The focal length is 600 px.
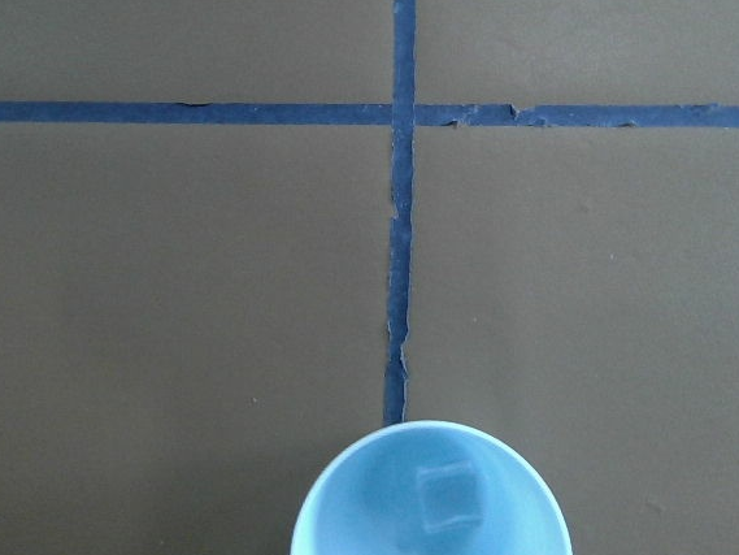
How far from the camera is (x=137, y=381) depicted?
0.862 feet

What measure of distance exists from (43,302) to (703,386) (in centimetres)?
28.6

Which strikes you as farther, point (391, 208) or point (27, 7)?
point (27, 7)

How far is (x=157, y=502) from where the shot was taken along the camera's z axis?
25.6 cm

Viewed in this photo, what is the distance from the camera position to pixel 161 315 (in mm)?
265

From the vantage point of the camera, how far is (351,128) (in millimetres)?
268

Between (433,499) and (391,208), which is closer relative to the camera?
(433,499)

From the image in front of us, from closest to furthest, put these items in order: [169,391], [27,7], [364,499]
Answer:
[364,499] → [169,391] → [27,7]

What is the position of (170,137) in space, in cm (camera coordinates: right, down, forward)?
(-9.0, -6.4, 27.4)

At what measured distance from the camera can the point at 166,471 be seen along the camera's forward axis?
257mm

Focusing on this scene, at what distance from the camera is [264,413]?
0.257m

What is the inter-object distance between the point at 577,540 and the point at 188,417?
6.64 inches

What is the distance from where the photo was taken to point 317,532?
0.656 ft

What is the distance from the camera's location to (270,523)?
252 mm

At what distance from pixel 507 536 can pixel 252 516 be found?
105 millimetres

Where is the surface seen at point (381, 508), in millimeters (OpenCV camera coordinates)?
(5, 92, 239)

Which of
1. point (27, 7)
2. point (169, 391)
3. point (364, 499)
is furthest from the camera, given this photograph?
point (27, 7)

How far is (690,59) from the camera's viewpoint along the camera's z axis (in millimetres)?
261

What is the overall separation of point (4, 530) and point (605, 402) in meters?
0.260

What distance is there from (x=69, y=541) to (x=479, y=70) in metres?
0.270

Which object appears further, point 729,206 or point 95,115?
point 95,115

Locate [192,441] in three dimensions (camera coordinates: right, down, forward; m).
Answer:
(-0.075, 0.070, 0.258)

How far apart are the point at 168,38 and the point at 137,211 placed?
83 mm
